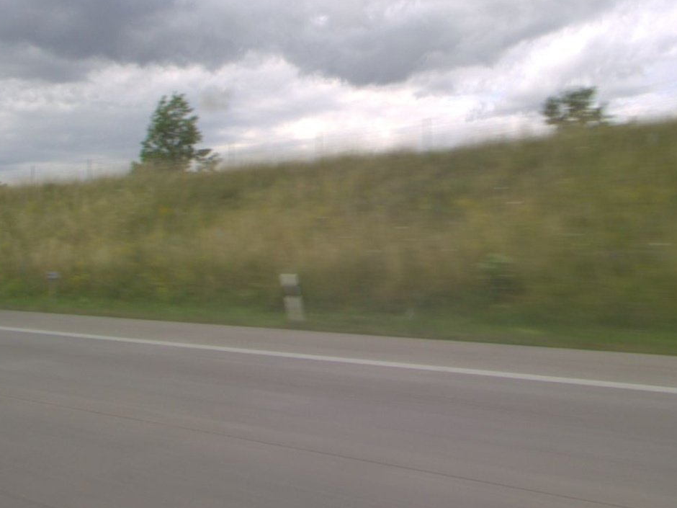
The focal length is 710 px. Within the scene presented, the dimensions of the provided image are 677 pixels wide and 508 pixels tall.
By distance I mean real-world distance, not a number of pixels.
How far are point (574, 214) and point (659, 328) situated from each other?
211 inches

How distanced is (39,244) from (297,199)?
11752 millimetres

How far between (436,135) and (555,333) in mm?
15542

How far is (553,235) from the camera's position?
55.9ft

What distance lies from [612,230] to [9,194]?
35.5 metres

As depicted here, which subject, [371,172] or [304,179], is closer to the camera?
[371,172]

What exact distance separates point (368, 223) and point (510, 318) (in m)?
8.83

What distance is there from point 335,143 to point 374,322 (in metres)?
16.1

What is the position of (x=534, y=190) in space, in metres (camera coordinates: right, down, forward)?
(5.93, -1.83, 20.93)

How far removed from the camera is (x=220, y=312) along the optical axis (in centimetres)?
1658

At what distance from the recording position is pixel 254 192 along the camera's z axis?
29360mm

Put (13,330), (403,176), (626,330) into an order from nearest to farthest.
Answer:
(626,330), (13,330), (403,176)

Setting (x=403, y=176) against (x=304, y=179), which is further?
(x=304, y=179)

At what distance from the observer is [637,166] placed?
64.9ft

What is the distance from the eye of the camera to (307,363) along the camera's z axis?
985 cm

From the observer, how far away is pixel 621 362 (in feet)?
31.5

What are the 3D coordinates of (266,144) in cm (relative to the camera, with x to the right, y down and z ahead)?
(-317, -473, 3202)

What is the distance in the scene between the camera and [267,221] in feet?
77.9

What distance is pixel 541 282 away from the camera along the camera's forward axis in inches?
625

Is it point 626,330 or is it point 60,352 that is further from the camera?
point 626,330

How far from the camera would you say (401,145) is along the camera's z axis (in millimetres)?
27597

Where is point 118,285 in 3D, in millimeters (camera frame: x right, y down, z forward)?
(-7098, 974, 23568)

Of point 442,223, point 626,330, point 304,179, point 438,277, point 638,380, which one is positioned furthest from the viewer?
point 304,179
